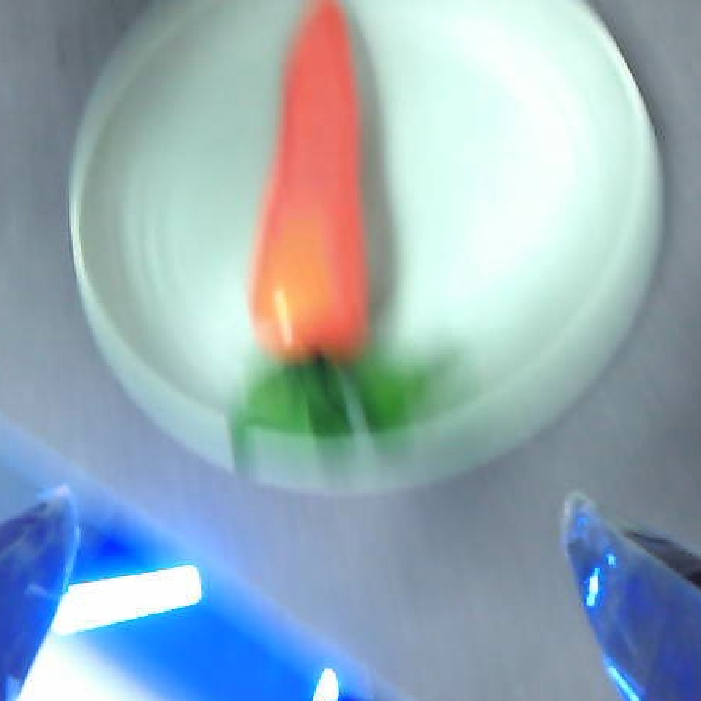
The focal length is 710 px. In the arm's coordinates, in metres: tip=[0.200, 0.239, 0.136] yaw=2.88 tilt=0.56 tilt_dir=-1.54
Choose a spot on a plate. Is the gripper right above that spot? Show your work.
Plate: pixel (510, 166)
Where the gripper would land: (382, 505)
Error right in the picture ~ 0.047 m
Error up in the picture ~ 0.120 m
Picture right, in the arm's axes = (cos(yaw), sin(yaw)) = (cos(2.88), sin(2.88)) = (-0.966, 0.259)
Picture up, in the arm's axes = (-sin(yaw), cos(yaw)) = (-0.259, -0.966)
Move = error right * picture right + error up * picture up = 0.047 * (-0.966, 0.259) + 0.120 * (-0.259, -0.966) = (-0.076, -0.104) m
Target = tip + move = (0.200, 0.239) + (-0.076, -0.104) = (0.124, 0.135) m
Length of the move = sqrt((-0.076)**2 + (-0.104)**2) = 0.129 m
Lined up (within 0.02 m)? 0.129 >= 0.02, so no
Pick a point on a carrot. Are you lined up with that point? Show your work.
Carrot: pixel (310, 292)
Where the gripper would land: (382, 505)
Error right in the picture ~ -0.019 m
Error up in the picture ~ 0.066 m
Picture right, in the arm's axes = (cos(yaw), sin(yaw)) = (cos(2.88), sin(2.88)) = (-0.966, 0.259)
Picture up, in the arm's axes = (-sin(yaw), cos(yaw)) = (-0.259, -0.966)
Move = error right * picture right + error up * picture up = -0.019 * (-0.966, 0.259) + 0.066 * (-0.259, -0.966) = (0.001, -0.069) m
Target = tip + move = (0.200, 0.239) + (0.001, -0.069) = (0.201, 0.170) m
Length of the move = sqrt(0.001**2 + (-0.069)**2) = 0.069 m
Lined up (within 0.02 m)? 0.069 >= 0.02, so no
